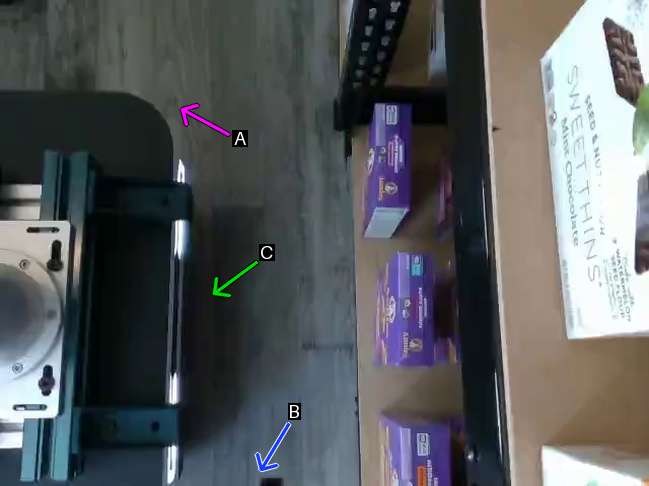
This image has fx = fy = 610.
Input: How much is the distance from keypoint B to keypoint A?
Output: Going straight from keypoint B to keypoint A covers 62 centimeters.
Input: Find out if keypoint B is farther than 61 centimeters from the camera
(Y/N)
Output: Y
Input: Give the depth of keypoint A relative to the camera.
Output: In this image, the depth of keypoint A is roughly 107 centimeters.
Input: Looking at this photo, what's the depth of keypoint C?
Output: The distance from the camera to keypoint C is 102 centimeters.
